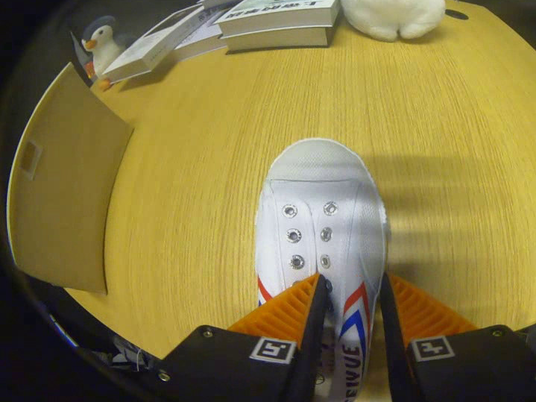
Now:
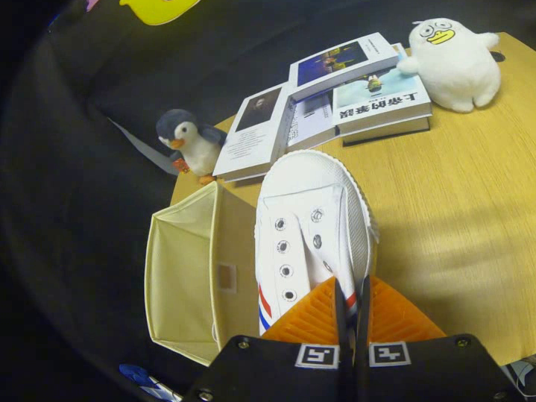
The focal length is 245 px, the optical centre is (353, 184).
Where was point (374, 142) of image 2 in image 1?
[257, 52]
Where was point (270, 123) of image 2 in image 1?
[171, 28]
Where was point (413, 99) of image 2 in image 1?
[312, 5]
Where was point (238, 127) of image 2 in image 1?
[148, 34]
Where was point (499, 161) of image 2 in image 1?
[402, 94]
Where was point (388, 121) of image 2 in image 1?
[276, 25]
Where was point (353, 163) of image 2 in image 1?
[224, 69]
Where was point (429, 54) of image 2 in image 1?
out of view
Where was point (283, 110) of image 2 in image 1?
[190, 18]
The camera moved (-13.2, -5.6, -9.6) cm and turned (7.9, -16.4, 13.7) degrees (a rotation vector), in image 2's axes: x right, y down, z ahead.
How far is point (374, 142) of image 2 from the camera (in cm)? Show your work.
In image 1: (257, 52)
Lens distortion: too large to triangulate
Depth ~ 44.1 cm
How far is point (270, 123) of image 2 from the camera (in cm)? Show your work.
In image 1: (171, 28)
Lens distortion: too large to triangulate
Depth ~ 48.1 cm
